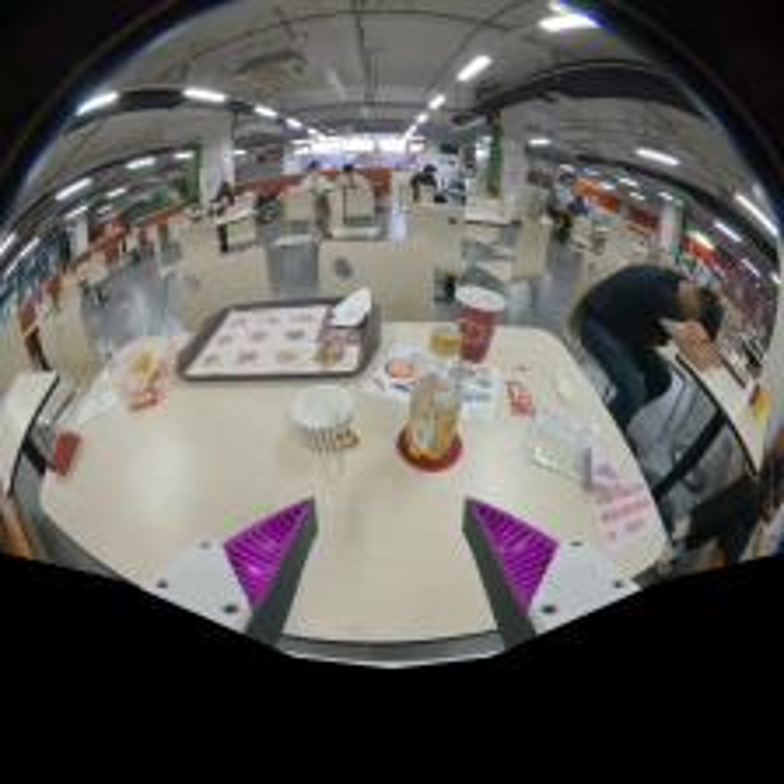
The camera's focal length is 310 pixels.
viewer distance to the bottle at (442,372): 29.8 cm.
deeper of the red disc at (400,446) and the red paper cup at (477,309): The red paper cup.
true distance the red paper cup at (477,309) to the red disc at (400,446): 26.4 cm.
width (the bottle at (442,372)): 4.7 cm.
